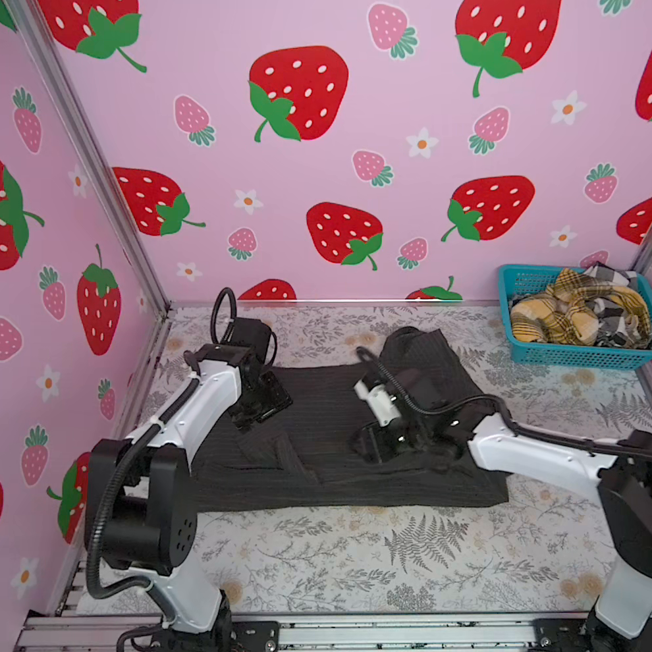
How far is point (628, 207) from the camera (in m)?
1.067
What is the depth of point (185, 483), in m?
0.490
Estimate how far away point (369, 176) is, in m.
1.006
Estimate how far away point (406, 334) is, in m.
1.139
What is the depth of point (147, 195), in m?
1.032
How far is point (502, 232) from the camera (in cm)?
111.6
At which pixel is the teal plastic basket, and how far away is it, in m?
(516, 280), 1.197 m
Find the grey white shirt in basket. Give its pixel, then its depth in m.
(617, 325), 1.004 m
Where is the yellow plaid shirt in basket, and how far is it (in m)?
(563, 316), 1.071 m
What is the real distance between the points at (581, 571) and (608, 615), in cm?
20.9
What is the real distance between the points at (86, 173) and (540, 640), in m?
1.167
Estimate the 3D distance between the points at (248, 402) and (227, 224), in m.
0.511
